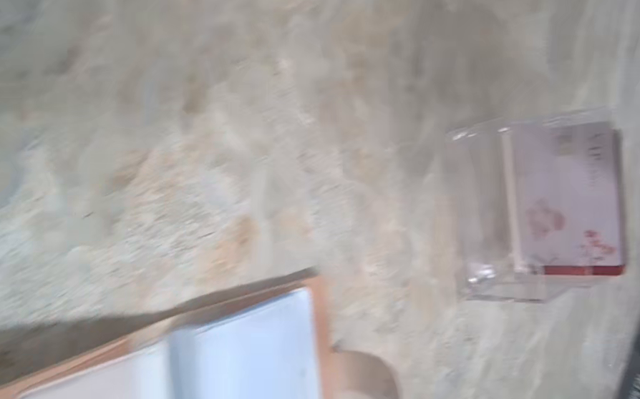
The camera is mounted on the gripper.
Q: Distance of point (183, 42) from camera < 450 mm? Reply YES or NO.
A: YES
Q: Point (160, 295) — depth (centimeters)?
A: Approx. 19.9 cm
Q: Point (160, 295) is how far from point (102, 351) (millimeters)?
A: Approx. 29 mm
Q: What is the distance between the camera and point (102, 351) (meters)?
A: Approx. 0.185 m
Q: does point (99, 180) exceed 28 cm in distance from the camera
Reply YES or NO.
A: NO
